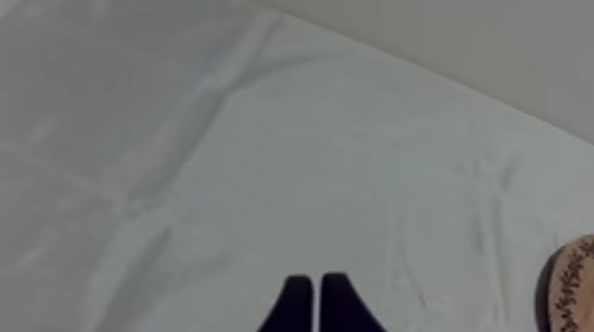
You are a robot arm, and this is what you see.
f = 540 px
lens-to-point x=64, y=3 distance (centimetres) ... 49.5
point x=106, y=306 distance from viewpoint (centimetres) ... 29.1
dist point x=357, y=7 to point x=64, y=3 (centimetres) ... 31.7
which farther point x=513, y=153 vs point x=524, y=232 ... point x=513, y=153
